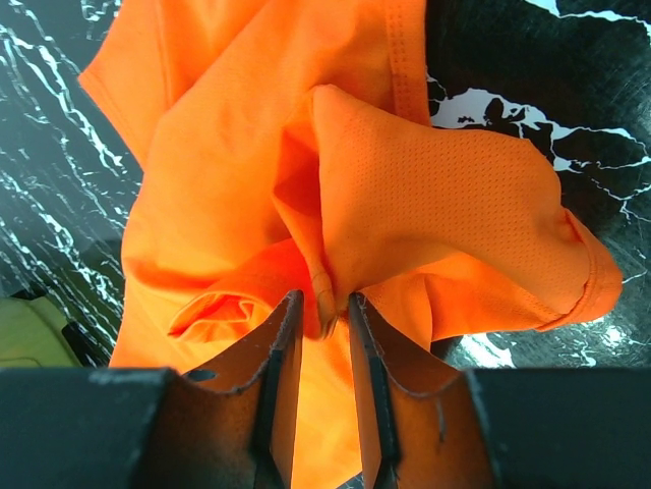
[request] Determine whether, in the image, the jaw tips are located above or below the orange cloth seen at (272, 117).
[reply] Below.
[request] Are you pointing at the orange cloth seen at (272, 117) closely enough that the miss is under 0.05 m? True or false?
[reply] True.
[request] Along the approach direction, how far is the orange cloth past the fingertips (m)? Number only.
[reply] 0.092
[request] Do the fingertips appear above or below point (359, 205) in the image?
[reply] Below.
